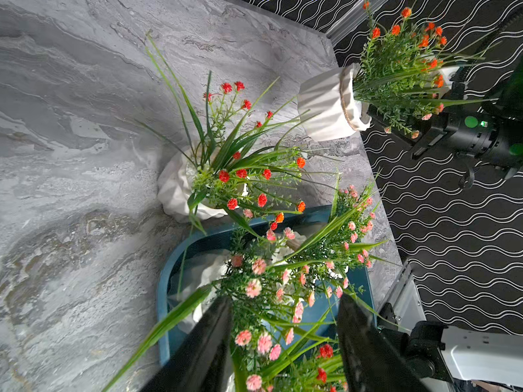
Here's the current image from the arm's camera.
<question>If one sentence says the potted gypsophila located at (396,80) is not left of centre and another says the potted gypsophila is not right of centre, which sentence is correct, the first or the second?</question>
<answer>the first</answer>
<question>Suppose the picture is rotated 360 degrees. Which side of the gripper would the potted gypsophila then be on, left or right?</question>
<answer>right</answer>
